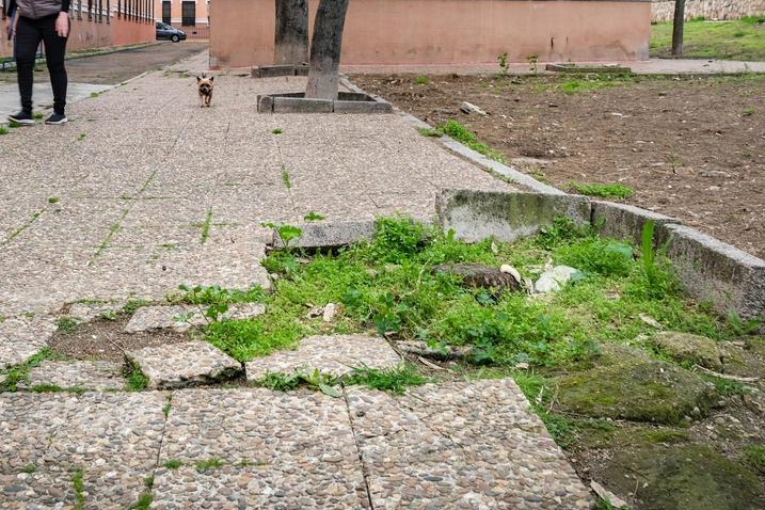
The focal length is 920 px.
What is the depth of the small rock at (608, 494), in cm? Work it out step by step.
Endpoints: (589, 483), (626, 509)
Real span ≈ 10.2 cm
Span in the image = sqrt((626 - 589)^2 + (509 - 483)^2) = 45 px
Depth = focal length * real span / span in the image = 920 * 10.2 / 45 = 208.5 cm
